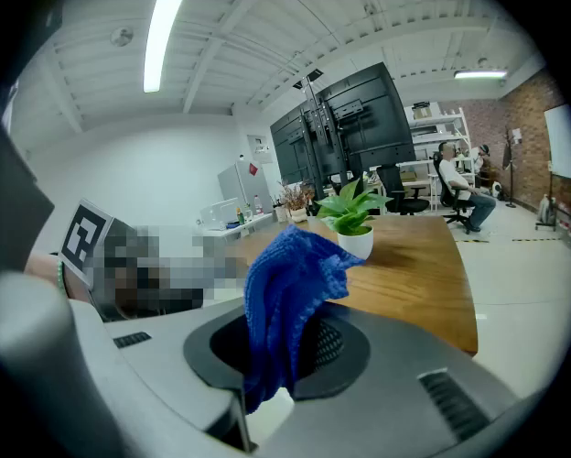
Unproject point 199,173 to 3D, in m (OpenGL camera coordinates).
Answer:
(-1.280, 0.823, -1.768)

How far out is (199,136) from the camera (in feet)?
5.554

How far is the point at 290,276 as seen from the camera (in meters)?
0.081

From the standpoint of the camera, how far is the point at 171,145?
4.829 ft

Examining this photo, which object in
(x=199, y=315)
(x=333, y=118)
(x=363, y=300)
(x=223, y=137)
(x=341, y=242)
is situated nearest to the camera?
(x=199, y=315)

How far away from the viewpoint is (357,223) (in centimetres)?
32.4

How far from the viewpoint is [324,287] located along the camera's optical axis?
3.00 inches

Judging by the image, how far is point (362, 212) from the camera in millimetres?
301

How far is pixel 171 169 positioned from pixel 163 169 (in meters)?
0.119

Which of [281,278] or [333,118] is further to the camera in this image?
[333,118]

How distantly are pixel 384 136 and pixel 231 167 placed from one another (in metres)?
1.747

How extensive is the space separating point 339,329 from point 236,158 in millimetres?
2524

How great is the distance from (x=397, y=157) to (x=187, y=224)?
2.356 m

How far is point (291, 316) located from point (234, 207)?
1315mm

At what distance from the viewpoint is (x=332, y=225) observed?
14.20 inches

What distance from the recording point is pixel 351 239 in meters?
0.311

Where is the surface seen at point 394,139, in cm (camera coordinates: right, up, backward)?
(65.6, 53.4, -61.4)

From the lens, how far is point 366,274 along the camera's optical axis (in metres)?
0.291

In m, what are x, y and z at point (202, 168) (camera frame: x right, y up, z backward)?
(-1.242, 0.917, -1.791)

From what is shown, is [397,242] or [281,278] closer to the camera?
[281,278]

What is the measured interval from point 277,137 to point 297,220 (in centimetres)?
96.8

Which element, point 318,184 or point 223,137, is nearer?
point 318,184

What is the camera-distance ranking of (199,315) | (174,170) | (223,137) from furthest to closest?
(223,137), (174,170), (199,315)
